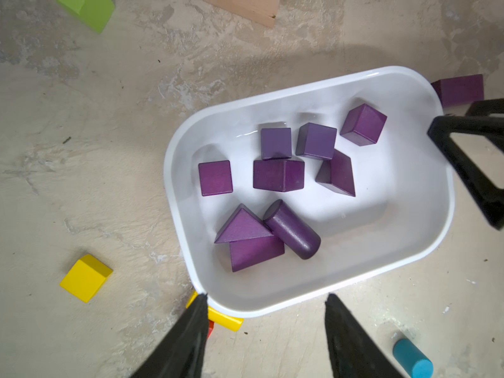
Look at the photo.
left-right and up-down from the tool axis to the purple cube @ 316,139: 4.8 centimetres to the right, 3.0 centimetres up
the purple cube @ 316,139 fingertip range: 15.2 centimetres
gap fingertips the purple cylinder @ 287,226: 11.5 centimetres
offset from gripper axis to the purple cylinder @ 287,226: 1.9 centimetres to the right, 4.1 centimetres down
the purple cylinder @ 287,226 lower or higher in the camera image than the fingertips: higher
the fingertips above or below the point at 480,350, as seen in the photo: above
